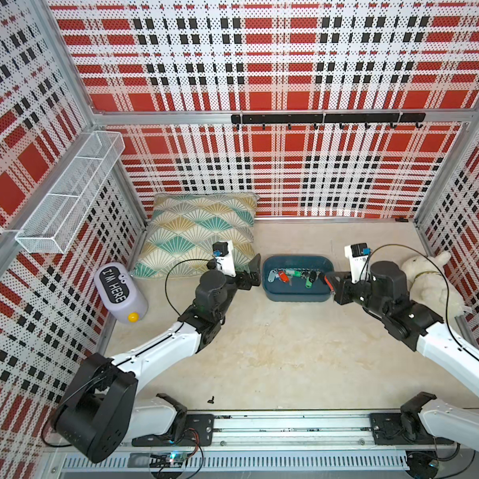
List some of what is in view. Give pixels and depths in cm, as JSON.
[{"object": "green circuit board", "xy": [170, 459], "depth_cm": 70.3}, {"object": "lavender I'm here jug", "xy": [124, 300], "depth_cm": 87.6}, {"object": "white wire mesh shelf", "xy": [51, 224], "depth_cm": 70.3}, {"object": "black hook rail", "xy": [393, 118], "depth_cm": 90.1}]
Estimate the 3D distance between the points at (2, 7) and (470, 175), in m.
1.318
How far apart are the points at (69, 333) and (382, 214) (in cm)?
120.6
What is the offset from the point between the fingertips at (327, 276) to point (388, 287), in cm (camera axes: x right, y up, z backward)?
8.1, -0.3, 20.8
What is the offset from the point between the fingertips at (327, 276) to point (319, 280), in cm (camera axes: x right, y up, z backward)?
1.9, -3.9, -25.6
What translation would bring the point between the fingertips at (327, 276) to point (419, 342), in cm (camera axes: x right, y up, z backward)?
12.0, -9.8, 25.0
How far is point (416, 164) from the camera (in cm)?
108.7
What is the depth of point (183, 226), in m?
0.988
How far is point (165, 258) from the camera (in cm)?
93.9
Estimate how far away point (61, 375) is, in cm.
79.1
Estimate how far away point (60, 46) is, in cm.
75.9
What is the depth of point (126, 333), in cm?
91.6
